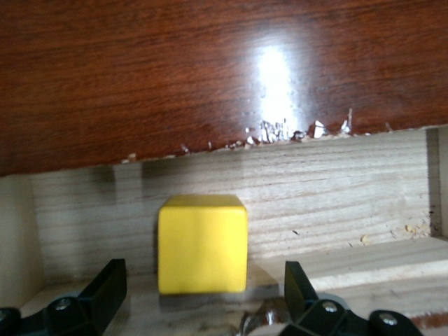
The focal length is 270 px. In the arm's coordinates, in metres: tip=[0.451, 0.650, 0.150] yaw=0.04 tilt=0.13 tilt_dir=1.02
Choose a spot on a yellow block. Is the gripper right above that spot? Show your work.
Yellow block: at (204, 243)
Going straight down, the gripper lands at: (207, 267)
Gap right in the picture ≈ -0.002 m
Gap up in the picture ≈ 0.019 m
Picture right, in the arm's axes = (cos(yaw), sin(yaw)) = (cos(0.04), sin(0.04)) = (0.999, 0.040)
Picture up, in the arm's axes = (-sin(yaw), cos(yaw)) = (-0.040, 0.999)
Move = gap right × picture right + gap up × picture up = -0.002 × (0.999, 0.040) + 0.019 × (-0.040, 0.999) = (-0.003, 0.019) m
New position = tip + move = (0.451, 0.650) + (-0.003, 0.019) = (0.448, 0.669) m
Distance to move = √((-0.003)² + 0.019²) = 0.019 m
Lined up (within 0.02 m)? 0.019 < 0.02, so yes
